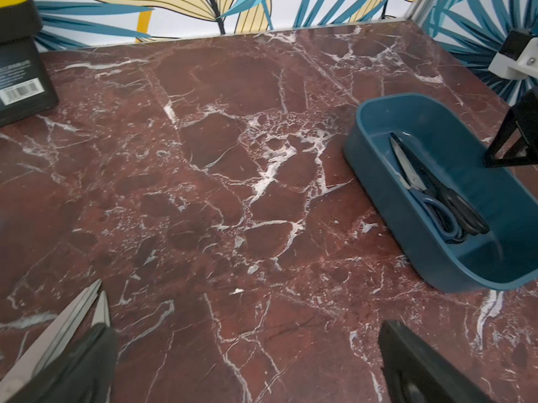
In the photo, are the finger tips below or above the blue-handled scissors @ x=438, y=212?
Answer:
In the photo, the finger tips are below the blue-handled scissors @ x=438, y=212.
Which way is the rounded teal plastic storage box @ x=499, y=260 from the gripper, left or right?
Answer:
To bring the tool in line with the rounded teal plastic storage box @ x=499, y=260, nudge it right.
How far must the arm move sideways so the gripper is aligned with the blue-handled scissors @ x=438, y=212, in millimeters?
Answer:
Laterally, the blue-handled scissors @ x=438, y=212 lies away from the gripper tips by 241 millimeters right.
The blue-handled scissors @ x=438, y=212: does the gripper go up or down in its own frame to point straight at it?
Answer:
In gripper coordinates, the vertical direction toward the blue-handled scissors @ x=438, y=212 is down.
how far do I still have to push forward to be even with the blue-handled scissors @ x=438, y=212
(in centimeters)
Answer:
The fingertips would come level with the blue-handled scissors @ x=438, y=212 after a forward move of 22.9 centimeters.
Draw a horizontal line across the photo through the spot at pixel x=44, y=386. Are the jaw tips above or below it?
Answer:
The jaw tips appear above the spot at pixel x=44, y=386 in the photo.
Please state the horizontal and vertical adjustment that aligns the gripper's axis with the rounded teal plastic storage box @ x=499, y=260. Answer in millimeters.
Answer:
In the end effector's frame, pointing the fingers straight at the rounded teal plastic storage box @ x=499, y=260 calls for a shift of 313 millimeters right and 155 millimeters down.
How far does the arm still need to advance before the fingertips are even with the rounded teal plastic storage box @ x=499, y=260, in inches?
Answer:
Only counting the approach direction, the rounded teal plastic storage box @ x=499, y=260 is forward of the fingertip plane by 7.8 inches.
